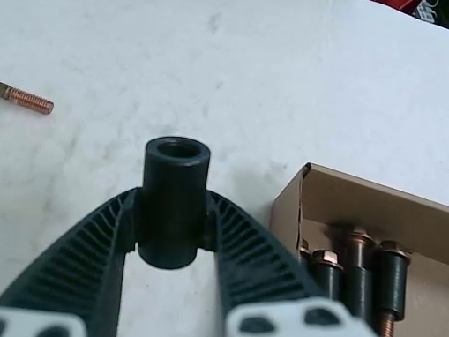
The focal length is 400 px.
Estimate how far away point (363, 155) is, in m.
0.31
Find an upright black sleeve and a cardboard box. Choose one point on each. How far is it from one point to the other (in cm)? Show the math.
Upright black sleeve: at (176, 176), depth ≈ 12.0 cm
Cardboard box: at (357, 193), depth ≈ 23.0 cm
Offset in the image plane ≈ 10.3 cm
Depth offset = 23.0 - 12.0 = 11.0 cm
Total distance = √(offset in the image plane² + depth offset²) = √(10.3² + 11.0²) = 15.1 cm
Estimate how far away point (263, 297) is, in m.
0.08
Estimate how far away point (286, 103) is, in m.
0.32
